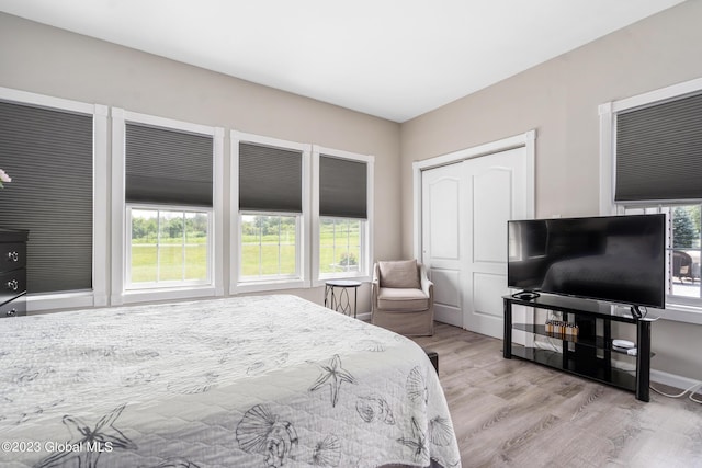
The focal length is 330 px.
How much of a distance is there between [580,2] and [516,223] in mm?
1814

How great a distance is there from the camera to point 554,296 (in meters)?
3.30

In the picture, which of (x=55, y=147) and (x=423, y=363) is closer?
(x=423, y=363)

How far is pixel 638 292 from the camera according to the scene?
8.16ft

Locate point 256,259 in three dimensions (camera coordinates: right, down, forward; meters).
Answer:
(-1.11, 0.30, 3.93)

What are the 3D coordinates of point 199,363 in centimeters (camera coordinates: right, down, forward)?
(-55, 47, 121)

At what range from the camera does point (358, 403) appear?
3.74ft

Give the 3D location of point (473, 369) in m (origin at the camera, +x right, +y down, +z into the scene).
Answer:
(1.07, 1.19, 2.94)

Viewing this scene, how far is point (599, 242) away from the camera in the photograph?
8.90ft

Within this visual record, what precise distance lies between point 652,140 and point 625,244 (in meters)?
0.91

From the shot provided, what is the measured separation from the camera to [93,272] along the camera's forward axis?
2986mm

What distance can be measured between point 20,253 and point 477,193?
4307mm

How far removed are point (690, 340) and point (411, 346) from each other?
102 inches

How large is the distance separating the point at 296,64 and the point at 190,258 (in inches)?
91.0

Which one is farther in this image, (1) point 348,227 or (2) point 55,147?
(1) point 348,227

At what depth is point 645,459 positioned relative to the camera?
1756 mm

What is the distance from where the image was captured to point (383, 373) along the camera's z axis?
1.23 m

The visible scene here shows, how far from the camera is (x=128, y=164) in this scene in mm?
3160

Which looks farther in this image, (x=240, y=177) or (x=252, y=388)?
(x=240, y=177)

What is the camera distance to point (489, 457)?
5.80ft

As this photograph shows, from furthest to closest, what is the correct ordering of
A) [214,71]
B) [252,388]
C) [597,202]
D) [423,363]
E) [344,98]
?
[344,98]
[214,71]
[597,202]
[423,363]
[252,388]

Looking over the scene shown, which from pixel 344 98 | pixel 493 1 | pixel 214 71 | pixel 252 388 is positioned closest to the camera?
pixel 252 388

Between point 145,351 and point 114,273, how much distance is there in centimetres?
219
